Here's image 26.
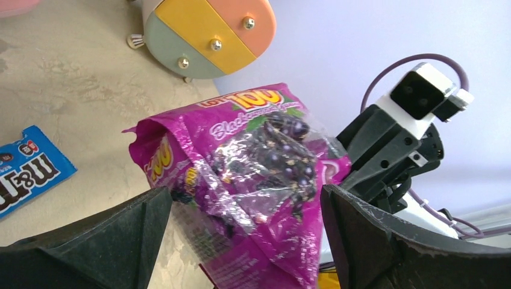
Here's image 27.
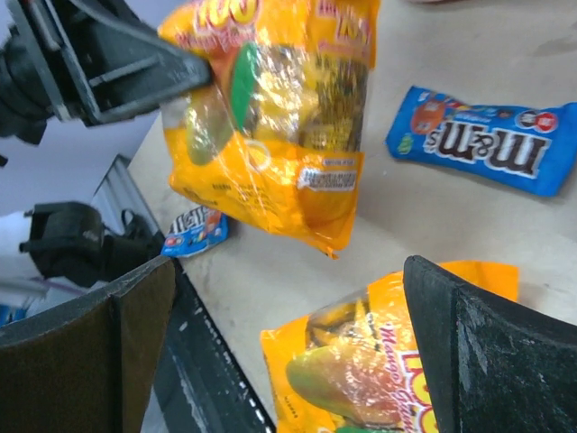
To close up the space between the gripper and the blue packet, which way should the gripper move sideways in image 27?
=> right
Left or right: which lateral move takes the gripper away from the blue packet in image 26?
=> right
